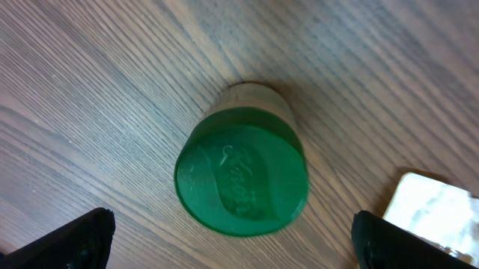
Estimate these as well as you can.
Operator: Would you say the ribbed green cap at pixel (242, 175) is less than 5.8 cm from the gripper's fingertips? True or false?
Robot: true
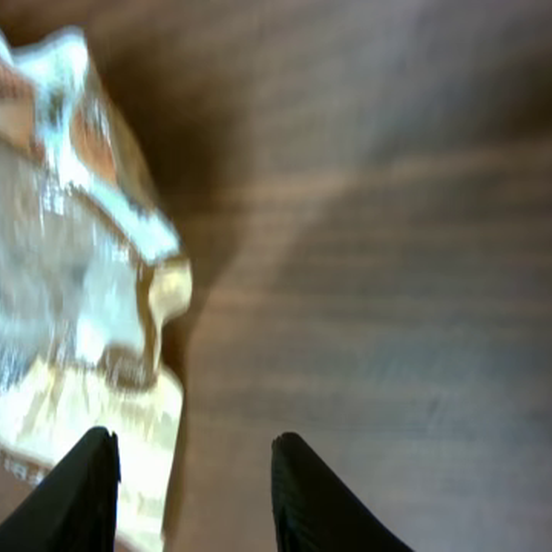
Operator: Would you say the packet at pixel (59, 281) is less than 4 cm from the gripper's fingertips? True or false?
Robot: false
